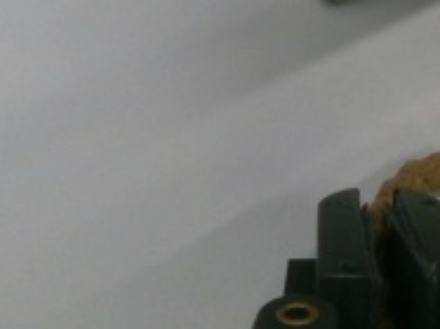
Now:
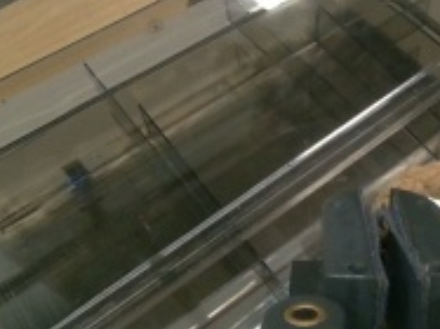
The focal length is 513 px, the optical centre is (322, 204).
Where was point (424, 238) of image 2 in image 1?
on the gripper
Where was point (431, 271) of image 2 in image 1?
on the gripper
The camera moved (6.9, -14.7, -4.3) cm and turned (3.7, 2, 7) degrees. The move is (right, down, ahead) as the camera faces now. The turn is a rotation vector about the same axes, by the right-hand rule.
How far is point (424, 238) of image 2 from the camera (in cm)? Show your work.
Same point in image 1: it moves with the camera, so can't triangulate
Depth by eye ~ 8.6 cm
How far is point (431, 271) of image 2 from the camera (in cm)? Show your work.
Same point in image 1: it moves with the camera, so can't triangulate
Depth by eye ~ 7.7 cm
